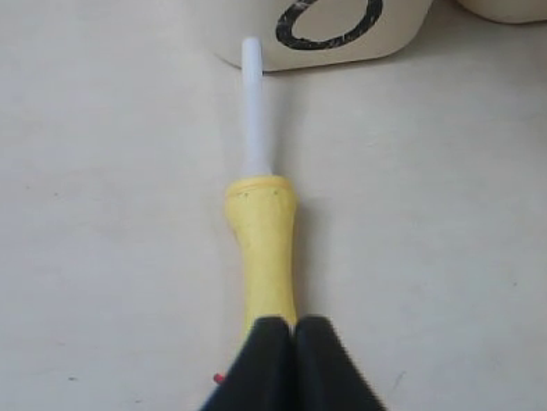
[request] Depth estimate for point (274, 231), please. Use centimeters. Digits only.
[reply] 35.2
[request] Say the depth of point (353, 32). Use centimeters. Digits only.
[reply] 41.6
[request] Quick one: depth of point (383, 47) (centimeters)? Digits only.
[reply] 44.3
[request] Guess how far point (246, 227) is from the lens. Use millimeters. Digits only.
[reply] 353
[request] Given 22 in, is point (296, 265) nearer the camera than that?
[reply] Yes
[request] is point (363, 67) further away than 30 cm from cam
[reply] Yes
